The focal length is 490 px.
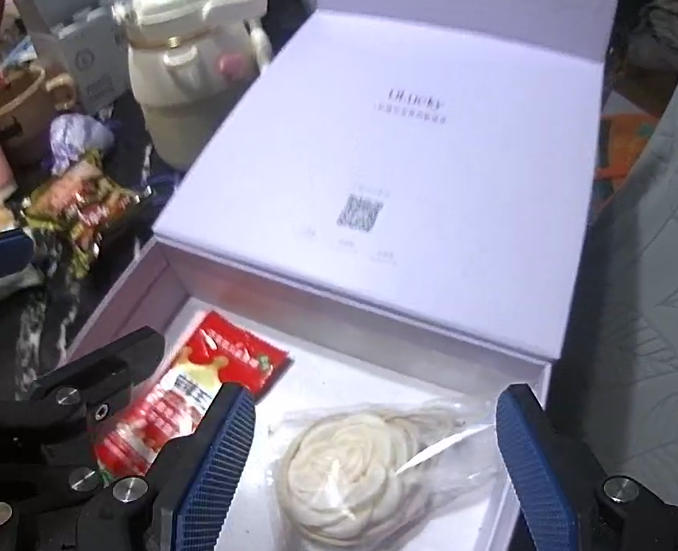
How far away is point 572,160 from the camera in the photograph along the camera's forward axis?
0.243m

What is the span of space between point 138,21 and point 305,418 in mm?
268

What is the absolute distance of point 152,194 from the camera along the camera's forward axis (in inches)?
13.60

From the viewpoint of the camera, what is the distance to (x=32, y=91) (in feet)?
1.247

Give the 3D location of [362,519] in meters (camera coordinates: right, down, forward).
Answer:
(0.009, 0.107, 0.197)

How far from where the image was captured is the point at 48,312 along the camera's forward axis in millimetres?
312

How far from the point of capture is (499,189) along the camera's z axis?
0.788 ft

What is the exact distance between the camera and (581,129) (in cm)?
25.3

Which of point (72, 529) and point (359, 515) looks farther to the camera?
point (359, 515)

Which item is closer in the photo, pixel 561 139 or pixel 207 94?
pixel 561 139

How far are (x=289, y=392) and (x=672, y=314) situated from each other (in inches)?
12.19

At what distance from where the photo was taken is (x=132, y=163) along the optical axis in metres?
0.405

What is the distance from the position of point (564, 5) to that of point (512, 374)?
24.3cm

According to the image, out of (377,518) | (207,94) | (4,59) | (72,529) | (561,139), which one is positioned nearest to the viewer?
(72,529)

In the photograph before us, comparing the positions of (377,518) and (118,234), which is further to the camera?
(118,234)

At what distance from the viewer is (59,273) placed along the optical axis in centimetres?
33.4

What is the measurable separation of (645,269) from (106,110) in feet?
1.826

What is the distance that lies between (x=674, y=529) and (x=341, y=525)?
16.6cm

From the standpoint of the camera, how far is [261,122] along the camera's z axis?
289 millimetres

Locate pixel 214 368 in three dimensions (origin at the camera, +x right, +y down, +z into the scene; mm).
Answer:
(-69, 51, 262)

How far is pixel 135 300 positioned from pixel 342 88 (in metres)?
0.178

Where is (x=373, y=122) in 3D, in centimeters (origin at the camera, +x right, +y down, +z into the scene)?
(2.0, -8.9, 27.4)

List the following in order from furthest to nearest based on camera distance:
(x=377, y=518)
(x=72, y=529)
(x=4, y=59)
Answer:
1. (x=4, y=59)
2. (x=377, y=518)
3. (x=72, y=529)
